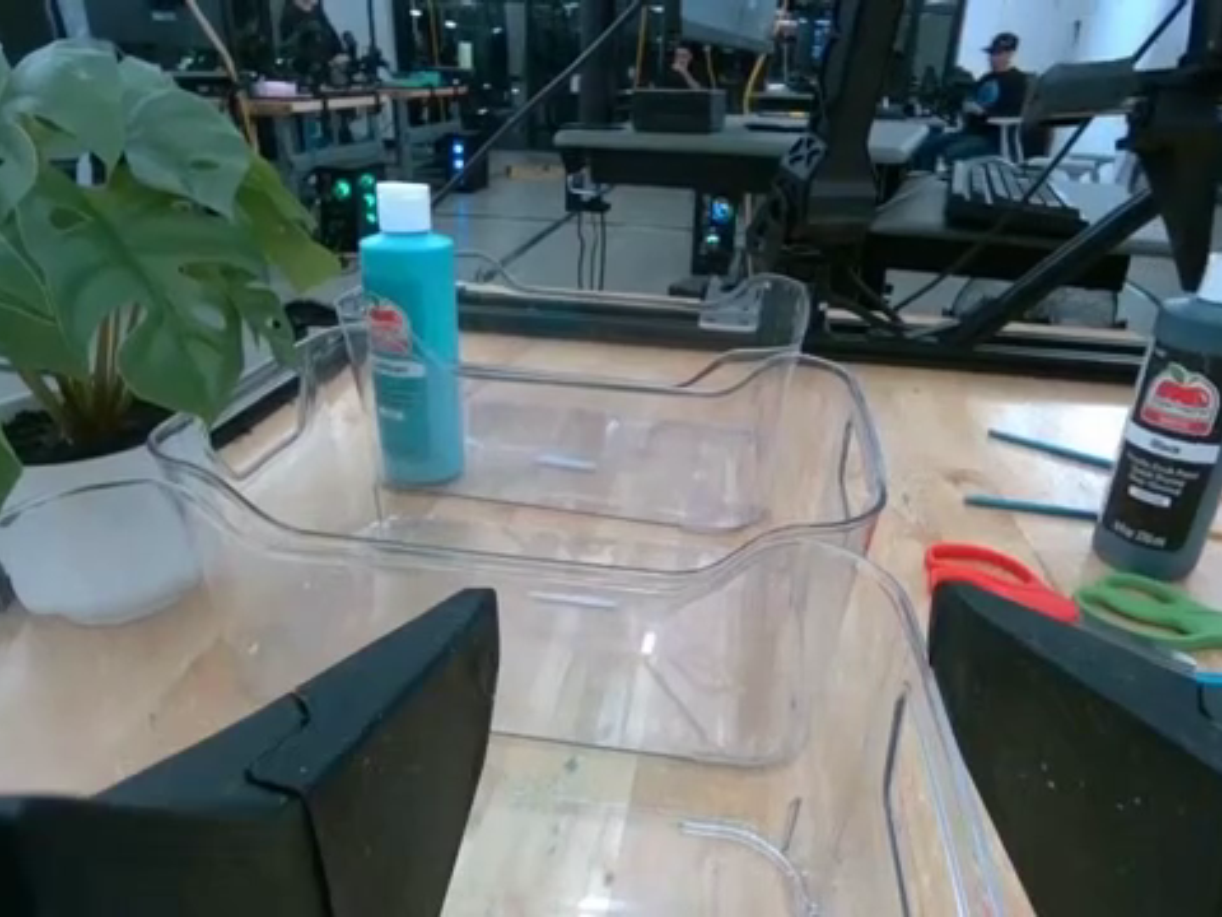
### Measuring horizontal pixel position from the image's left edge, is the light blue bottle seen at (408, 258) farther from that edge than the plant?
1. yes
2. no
1.

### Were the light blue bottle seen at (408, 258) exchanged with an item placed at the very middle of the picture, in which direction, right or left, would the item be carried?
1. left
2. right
1.

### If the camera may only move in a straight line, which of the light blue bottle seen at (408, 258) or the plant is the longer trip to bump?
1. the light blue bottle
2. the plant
1.

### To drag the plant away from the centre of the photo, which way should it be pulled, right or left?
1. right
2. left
2.

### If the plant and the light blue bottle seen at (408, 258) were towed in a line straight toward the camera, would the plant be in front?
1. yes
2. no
1.

